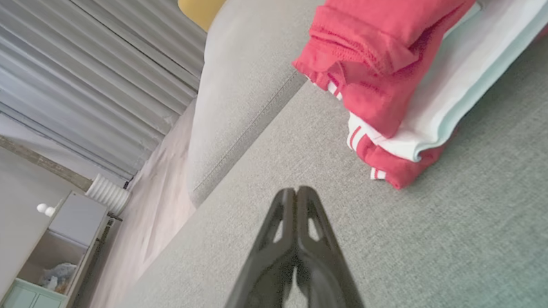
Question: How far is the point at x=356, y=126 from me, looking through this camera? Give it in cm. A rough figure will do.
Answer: 22 centimeters.

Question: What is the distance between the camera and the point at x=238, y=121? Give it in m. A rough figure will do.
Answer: 0.63 meters.

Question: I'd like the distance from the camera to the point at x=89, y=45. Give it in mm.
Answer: 3411 millimeters.

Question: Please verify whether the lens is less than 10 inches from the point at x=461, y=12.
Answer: Yes.

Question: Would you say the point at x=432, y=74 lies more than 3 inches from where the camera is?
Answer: Yes.

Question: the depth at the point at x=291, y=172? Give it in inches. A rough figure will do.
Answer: 11 inches.

